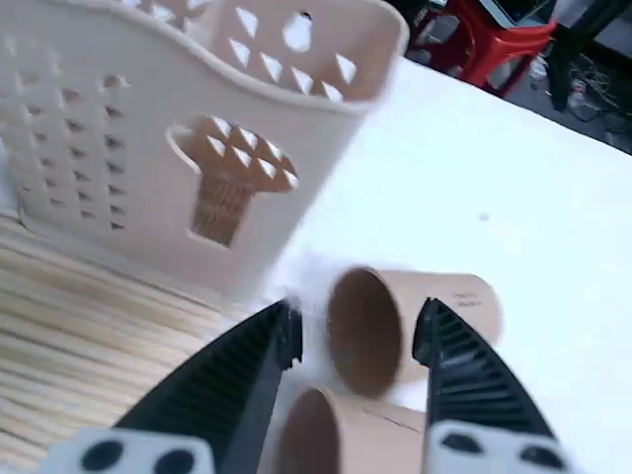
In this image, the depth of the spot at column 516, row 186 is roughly 39.4 centimeters.
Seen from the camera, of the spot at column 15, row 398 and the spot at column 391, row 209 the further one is the spot at column 391, row 209.
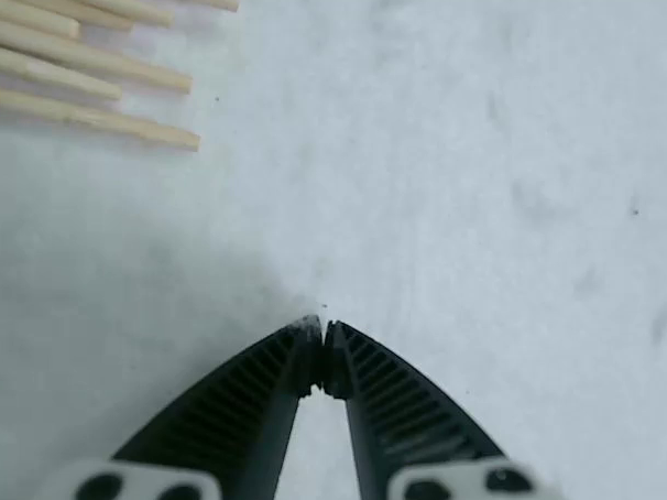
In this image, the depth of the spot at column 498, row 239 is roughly 17.4 centimeters.
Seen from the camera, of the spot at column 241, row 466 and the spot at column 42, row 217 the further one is the spot at column 42, row 217.
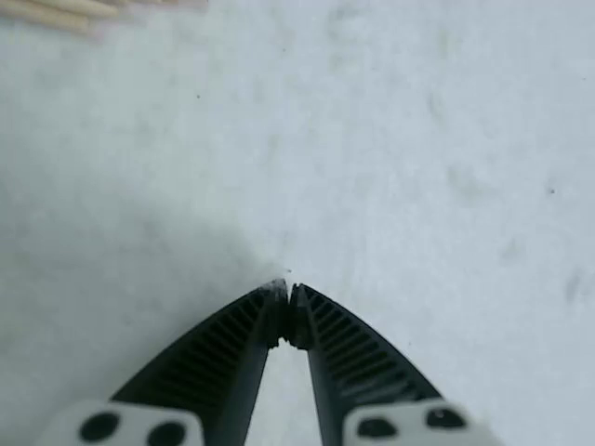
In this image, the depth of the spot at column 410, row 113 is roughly 16.7 centimeters.
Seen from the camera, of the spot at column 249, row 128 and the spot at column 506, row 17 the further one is the spot at column 506, row 17.
